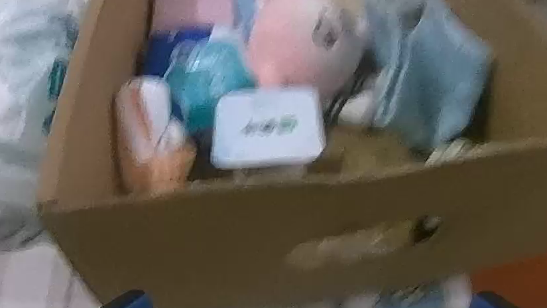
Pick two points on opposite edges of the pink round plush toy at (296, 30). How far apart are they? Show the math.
Real size ~ 8.9 cm
Edges: (254, 20), (364, 47)
Size in the image = sqrt((364 - 254)**2 + (47 - 20)**2) = 113 px
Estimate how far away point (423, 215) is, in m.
0.251
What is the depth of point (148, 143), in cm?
29.5
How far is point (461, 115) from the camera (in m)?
0.359
